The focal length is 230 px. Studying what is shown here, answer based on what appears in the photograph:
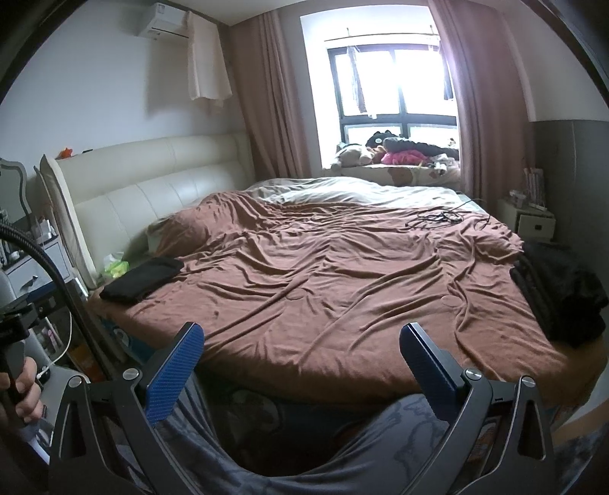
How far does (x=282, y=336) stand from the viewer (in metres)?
0.41

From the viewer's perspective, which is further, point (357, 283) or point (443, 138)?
point (443, 138)

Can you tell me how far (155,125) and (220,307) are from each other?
133.8 cm

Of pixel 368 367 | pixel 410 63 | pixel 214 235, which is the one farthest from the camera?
pixel 410 63

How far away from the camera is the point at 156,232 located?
36.37 inches

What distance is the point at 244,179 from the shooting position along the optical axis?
75.42 inches

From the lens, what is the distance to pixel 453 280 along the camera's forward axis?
1.592 feet

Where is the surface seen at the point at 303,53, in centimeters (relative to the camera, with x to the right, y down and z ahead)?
(1.7, -173.9, 152.5)

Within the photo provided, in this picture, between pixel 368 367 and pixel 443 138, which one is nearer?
pixel 368 367

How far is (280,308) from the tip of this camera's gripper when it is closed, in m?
0.39

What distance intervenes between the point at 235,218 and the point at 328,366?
3.055 ft

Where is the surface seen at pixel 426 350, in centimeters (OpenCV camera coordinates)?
(5.1, 3.8, 8.4)

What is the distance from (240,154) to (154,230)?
48.51 inches

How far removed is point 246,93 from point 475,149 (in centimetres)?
191.4

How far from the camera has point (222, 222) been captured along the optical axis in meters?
1.03

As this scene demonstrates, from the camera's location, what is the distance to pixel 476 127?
1225mm

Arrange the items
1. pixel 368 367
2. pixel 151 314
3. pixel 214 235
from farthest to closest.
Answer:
pixel 214 235, pixel 151 314, pixel 368 367

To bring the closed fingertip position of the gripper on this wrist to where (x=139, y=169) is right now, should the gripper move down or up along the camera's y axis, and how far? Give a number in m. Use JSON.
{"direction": "up", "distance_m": 0.527}

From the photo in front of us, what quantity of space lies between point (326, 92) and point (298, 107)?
1.618 feet

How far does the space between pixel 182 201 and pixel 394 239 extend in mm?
1167

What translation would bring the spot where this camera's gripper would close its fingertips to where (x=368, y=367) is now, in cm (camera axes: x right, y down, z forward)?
(9.6, 12.3, 19.0)

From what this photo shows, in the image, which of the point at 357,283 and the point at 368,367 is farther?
the point at 357,283

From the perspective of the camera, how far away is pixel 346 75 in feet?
6.75

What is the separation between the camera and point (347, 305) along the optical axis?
0.49 m

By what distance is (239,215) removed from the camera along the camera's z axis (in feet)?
3.75

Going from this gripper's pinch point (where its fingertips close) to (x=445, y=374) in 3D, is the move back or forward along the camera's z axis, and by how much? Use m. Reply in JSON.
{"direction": "back", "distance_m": 0.060}

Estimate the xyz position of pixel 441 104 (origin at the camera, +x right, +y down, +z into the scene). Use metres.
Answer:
(1.497, -1.640, 1.887)
